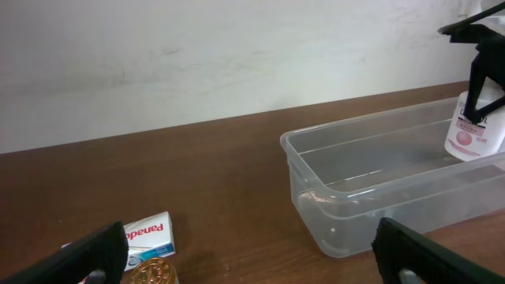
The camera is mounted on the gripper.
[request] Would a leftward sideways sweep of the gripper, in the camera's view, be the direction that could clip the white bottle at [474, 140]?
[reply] no
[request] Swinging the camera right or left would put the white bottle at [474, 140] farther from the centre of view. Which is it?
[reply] left
